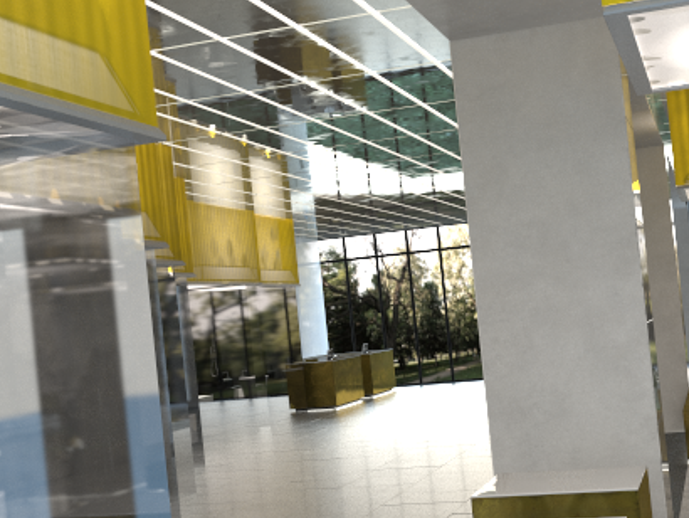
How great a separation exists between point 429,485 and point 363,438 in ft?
33.1

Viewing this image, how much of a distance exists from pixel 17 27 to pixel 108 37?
1.19 m

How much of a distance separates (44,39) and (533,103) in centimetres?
806

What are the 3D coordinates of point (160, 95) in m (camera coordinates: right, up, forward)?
(-2.48, 2.19, 19.17)

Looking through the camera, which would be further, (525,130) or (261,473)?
(261,473)

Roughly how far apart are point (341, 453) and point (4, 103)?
22.8m

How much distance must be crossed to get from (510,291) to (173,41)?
4.60 meters

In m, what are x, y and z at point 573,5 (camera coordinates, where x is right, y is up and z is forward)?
(2.10, 2.34, 13.81)

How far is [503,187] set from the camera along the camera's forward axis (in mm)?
14698

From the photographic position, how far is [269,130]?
942 inches

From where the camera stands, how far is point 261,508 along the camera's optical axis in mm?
21141

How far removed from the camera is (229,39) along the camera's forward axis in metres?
16.1

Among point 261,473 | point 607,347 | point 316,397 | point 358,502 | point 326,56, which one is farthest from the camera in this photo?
point 316,397

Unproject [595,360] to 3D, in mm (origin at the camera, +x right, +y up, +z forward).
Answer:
(2422, -1008, 14452)

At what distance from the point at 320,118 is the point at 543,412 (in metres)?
9.59

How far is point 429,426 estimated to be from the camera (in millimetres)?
34218

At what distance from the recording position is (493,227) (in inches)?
579

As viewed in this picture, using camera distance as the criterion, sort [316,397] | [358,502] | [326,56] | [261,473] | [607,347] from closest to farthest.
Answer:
[607,347], [326,56], [358,502], [261,473], [316,397]

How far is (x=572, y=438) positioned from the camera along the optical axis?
571 inches

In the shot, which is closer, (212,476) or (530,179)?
(530,179)

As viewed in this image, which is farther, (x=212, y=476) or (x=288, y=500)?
(x=212, y=476)

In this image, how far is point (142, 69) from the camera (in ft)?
28.5

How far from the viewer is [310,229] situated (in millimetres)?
49505
